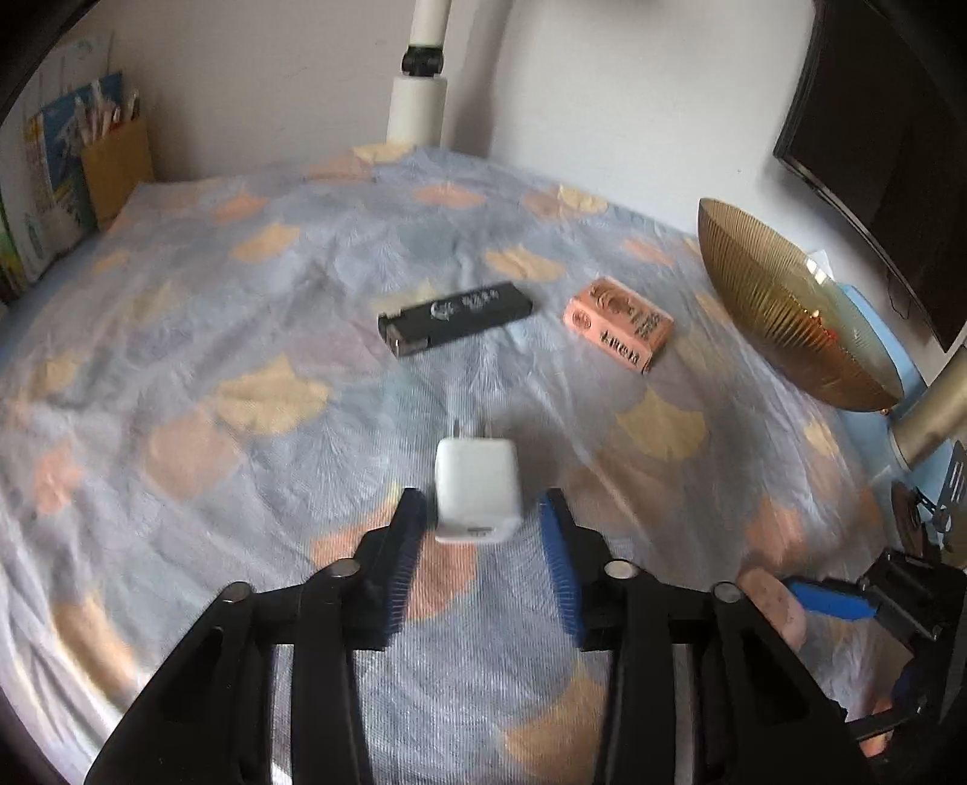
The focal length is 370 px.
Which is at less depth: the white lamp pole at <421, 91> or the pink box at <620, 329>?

I'd say the pink box.

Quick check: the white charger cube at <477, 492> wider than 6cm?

Nope.

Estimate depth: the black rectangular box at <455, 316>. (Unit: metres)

It's about 0.179m away.

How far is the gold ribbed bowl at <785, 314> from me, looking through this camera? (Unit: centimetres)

I'd say 16.9cm.

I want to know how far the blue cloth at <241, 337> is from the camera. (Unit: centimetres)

It's roughly 16.1cm from the lens.

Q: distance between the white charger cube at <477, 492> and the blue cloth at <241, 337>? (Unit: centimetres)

My estimate is 14.4cm.

